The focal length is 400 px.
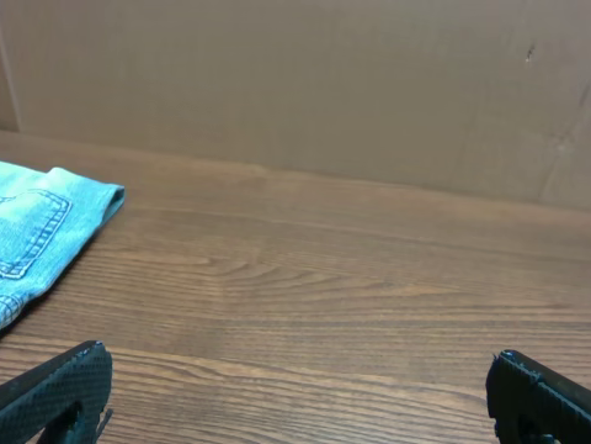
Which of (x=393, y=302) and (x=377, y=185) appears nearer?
(x=393, y=302)

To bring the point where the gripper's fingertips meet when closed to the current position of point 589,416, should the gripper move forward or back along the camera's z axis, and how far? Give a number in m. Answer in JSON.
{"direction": "back", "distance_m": 0.032}

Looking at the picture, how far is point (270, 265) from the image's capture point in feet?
1.318

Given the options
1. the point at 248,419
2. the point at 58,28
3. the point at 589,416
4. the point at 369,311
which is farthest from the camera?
the point at 58,28

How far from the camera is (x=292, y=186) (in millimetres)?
565

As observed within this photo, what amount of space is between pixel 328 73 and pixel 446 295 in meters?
0.339

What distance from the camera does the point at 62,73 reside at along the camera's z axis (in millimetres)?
570

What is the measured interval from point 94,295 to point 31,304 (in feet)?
0.148

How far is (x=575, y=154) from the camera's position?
597mm

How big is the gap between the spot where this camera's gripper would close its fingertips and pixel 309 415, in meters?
0.196

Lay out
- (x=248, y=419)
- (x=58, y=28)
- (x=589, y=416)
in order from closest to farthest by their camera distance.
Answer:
(x=589, y=416)
(x=248, y=419)
(x=58, y=28)

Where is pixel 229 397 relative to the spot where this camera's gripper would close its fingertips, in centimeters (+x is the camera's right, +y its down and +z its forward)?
(-4.5, 8.5, 17.5)

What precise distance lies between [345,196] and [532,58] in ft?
1.037

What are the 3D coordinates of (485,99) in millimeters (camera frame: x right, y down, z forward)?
(272, -175, 564)

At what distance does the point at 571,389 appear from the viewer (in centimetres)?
7.0

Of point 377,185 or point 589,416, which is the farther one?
point 377,185

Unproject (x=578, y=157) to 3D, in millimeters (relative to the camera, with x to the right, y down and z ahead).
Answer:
(432, -99, 598)

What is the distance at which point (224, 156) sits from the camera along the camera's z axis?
0.620 meters

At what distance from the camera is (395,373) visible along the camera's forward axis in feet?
1.003

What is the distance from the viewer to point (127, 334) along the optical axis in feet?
1.001

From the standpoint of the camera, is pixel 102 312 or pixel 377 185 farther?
pixel 377 185

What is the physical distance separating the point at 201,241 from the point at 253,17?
30.9 centimetres

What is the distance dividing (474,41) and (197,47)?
0.374 m

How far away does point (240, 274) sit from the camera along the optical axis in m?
0.384

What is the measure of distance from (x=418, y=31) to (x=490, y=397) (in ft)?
1.754

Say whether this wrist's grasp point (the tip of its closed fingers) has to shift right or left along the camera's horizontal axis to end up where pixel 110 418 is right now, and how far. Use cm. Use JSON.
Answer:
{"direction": "left", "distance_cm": 11.5}

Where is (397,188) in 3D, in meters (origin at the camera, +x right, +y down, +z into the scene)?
(0.156, -0.052, 0.613)
